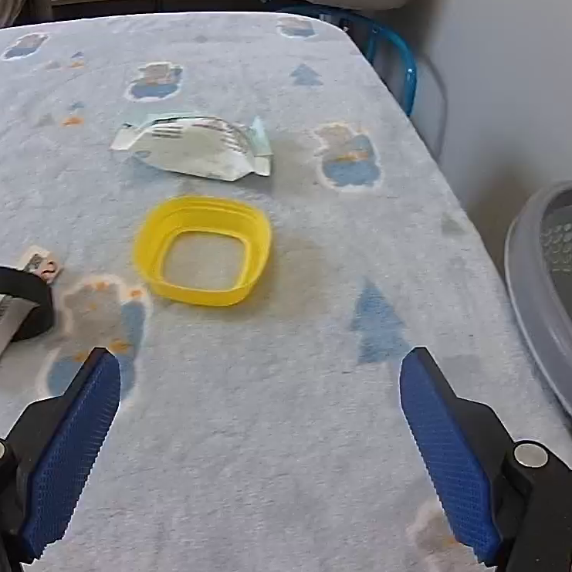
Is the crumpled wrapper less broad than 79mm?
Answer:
Yes
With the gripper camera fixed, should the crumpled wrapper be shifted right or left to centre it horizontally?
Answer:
Right
